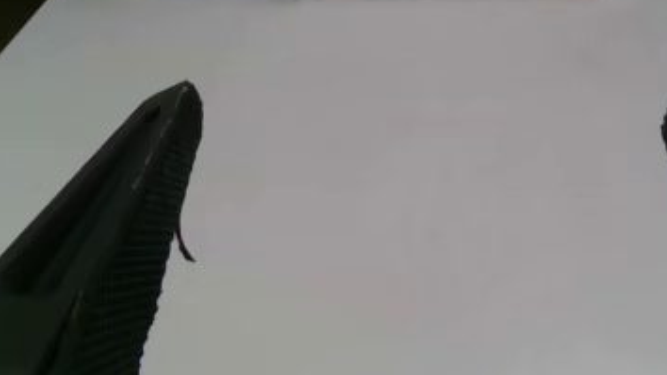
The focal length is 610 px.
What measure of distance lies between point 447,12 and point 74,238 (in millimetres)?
391

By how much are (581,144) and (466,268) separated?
0.109 m

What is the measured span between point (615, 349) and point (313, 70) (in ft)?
0.784

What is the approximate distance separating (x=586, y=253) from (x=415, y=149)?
0.104m

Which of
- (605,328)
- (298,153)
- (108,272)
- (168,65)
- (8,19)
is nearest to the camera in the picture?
(108,272)

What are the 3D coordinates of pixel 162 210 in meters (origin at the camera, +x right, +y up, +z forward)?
(-0.027, -0.003, 0.102)

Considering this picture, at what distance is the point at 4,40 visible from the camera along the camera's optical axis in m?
1.956

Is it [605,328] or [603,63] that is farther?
[603,63]

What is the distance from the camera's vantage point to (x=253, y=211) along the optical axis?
0.309 m

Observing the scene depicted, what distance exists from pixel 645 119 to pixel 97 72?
0.344 meters

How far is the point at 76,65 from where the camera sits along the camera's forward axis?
41.4 centimetres

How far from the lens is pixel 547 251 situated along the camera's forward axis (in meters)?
0.279

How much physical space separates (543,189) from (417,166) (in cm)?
6.6

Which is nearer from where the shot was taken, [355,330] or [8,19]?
[355,330]

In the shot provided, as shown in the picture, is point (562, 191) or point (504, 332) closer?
point (504, 332)

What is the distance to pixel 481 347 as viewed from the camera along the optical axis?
0.819 feet

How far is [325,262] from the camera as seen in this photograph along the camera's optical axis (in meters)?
0.284

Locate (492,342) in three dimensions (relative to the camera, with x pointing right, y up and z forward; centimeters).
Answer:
(6.5, -6.2, 25.1)

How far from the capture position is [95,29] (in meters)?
0.447

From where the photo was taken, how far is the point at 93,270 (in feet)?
0.263

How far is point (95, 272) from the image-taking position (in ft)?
0.263

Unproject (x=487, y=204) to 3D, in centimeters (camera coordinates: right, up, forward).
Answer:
(7.7, -0.8, 30.2)

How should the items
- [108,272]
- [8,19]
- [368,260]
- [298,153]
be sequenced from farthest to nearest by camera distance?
[8,19], [298,153], [368,260], [108,272]
